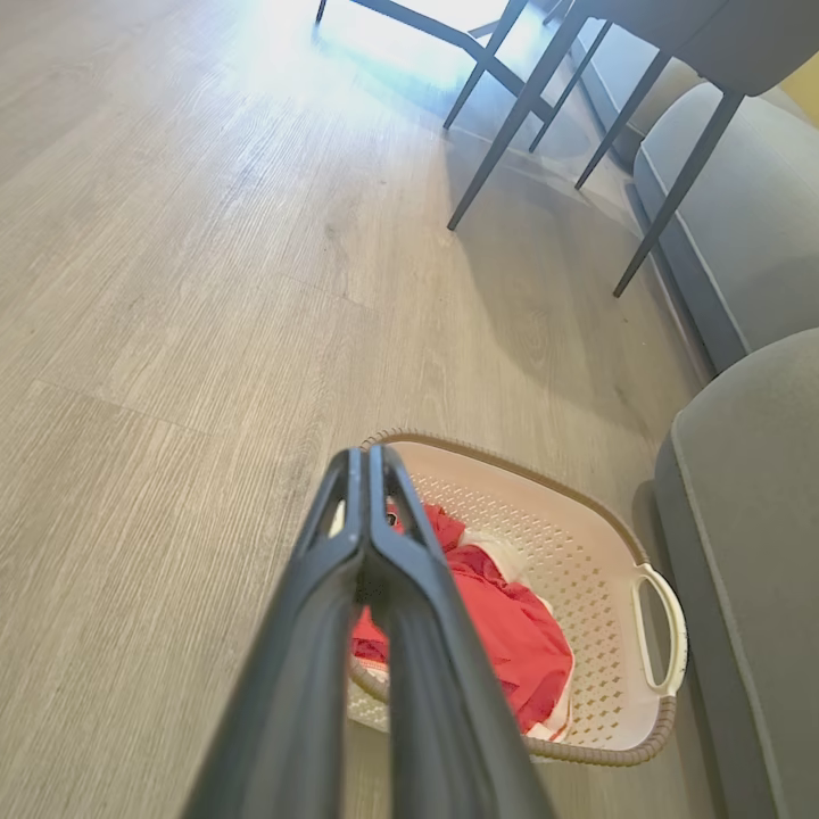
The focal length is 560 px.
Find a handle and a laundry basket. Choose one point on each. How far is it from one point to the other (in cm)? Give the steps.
Handle: at (648, 576), depth: about 48.1 cm
Laundry basket: at (588, 570), depth: about 53.5 cm
Gap across the image: about 3.5 cm
Depth gap = 53.5 - 48.1 = 5.4 cm
Straight-line distance = sqrt(gap across the image^2 + depth gap^2) = sqrt(3.5^2 + 5.4^2) = 6.4 cm
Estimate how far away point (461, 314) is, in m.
0.913
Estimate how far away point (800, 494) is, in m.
0.522
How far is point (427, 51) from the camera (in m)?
1.686
